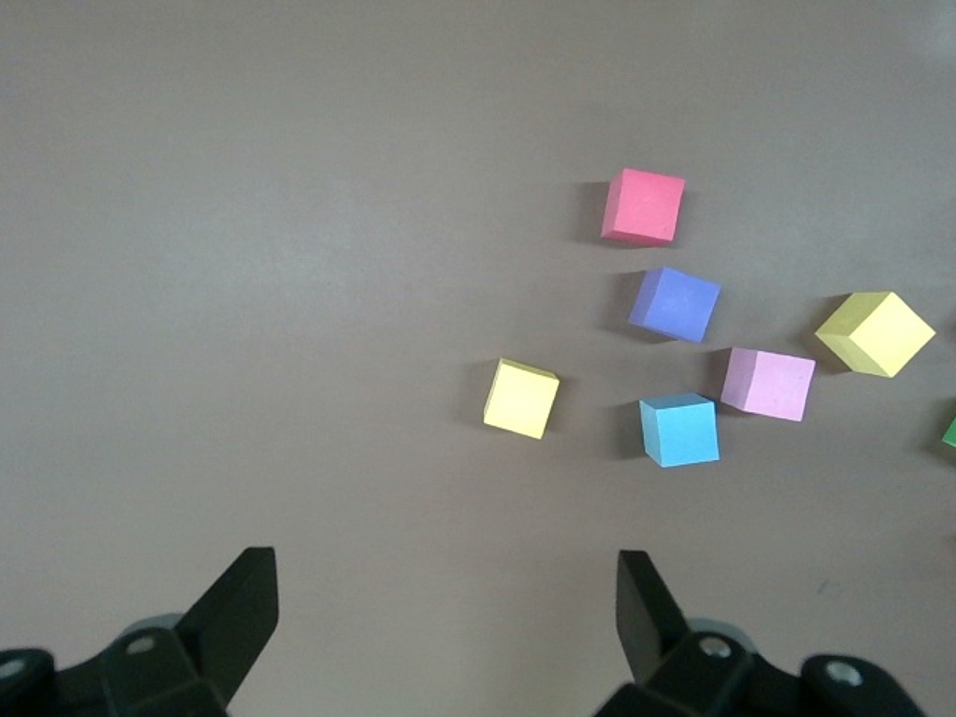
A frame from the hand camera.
**Question:** Could you tell me whether the yellow cube at 874,332 would fit into a gap 6.4 centimetres wide? (Y/N)
**Answer:** N

